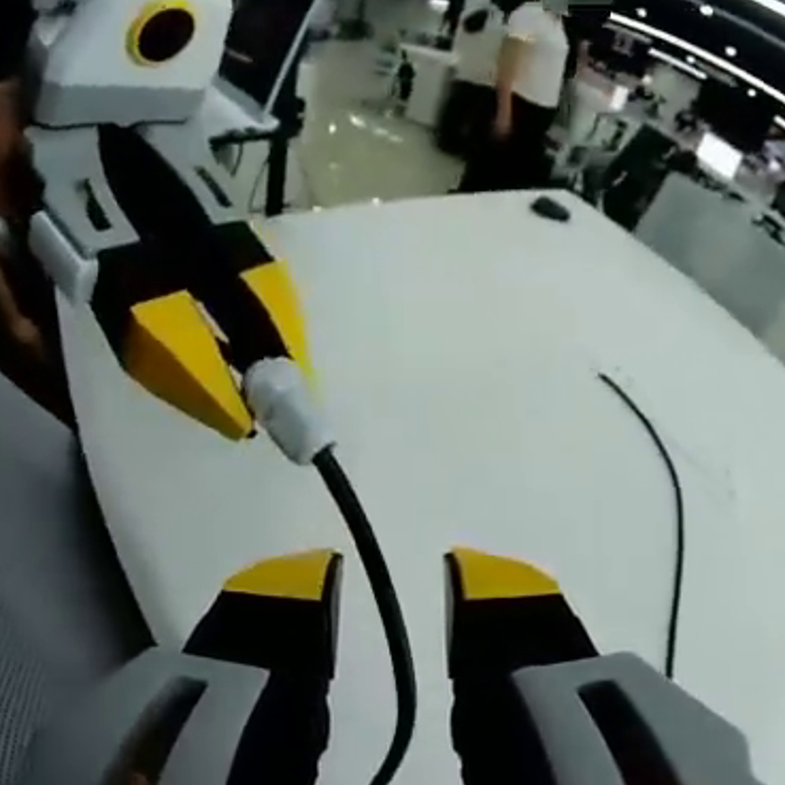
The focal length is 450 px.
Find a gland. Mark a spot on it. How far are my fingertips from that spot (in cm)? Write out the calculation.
Where the fingertips would meet: pixel (389, 541), depth ~ 12.5 cm
Gland: pixel (277, 405), depth ~ 12.3 cm
Ahead = object depth - fingertip depth = 12.3 - 12.5 = -0.2 cm
Right of the fingertips ~ -3.2 cm
Down from the fingertips ~ -4.2 cm
Straight-line distance = sqrt(ahead**2 + right**2 + down**2) = sqrt((-0.2)**2 + (-3.2)**2 + (-4.2)**2) = 5.3 cm
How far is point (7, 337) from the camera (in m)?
0.637
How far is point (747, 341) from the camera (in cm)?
76.8
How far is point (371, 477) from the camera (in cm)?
36.8
